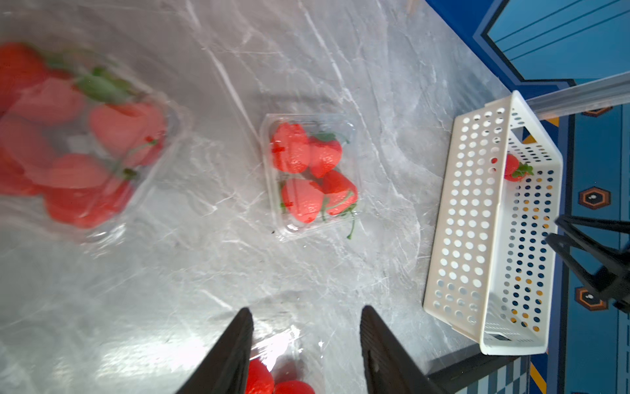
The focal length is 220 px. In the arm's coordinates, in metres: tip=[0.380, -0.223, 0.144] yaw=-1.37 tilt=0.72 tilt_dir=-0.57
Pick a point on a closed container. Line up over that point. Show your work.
Closed container: pixel (311, 178)
Spot straight below the gripper: (237, 255)
Offset right in the picture ≈ 0.057 m
Offset up in the picture ≈ 0.067 m
Picture right, in the arm's axes = (cos(yaw), sin(yaw)) = (cos(-1.37), sin(-1.37)) = (0.199, -0.980)
Picture up, in the arm's axes = (-sin(yaw), cos(yaw)) = (0.980, 0.199)
Move = offset right * picture right + offset up * picture up = 0.057 * (0.199, -0.980) + 0.067 * (0.980, 0.199) = (0.077, -0.043) m
Goal = tip + move = (0.380, -0.223) + (0.077, -0.043) = (0.457, -0.266) m
Length of the move = sqrt(0.077^2 + (-0.043)^2) = 0.088 m
Lined up to begin with (within 0.02 m)? 0.088 >= 0.02, so no
